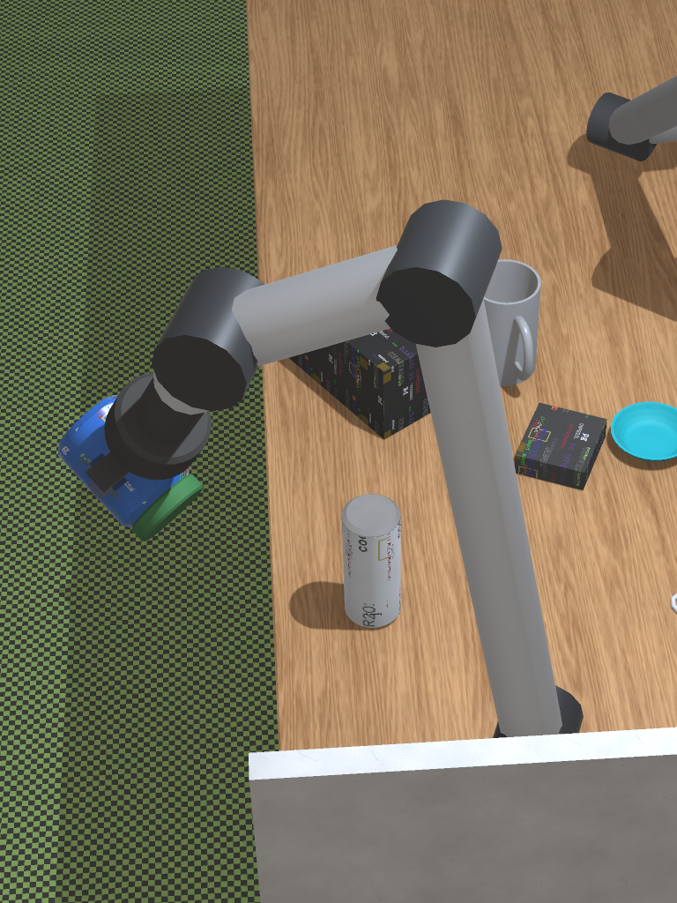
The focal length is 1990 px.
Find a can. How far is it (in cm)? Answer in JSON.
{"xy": [372, 560], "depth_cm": 179.6}
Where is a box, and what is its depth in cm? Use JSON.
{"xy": [561, 446], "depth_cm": 199.5}
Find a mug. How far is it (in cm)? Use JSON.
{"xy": [513, 319], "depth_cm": 203.4}
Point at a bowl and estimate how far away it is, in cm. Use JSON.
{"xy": [647, 430], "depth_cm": 204.1}
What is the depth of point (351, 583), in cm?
183.1
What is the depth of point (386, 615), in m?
1.855
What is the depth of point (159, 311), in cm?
330.8
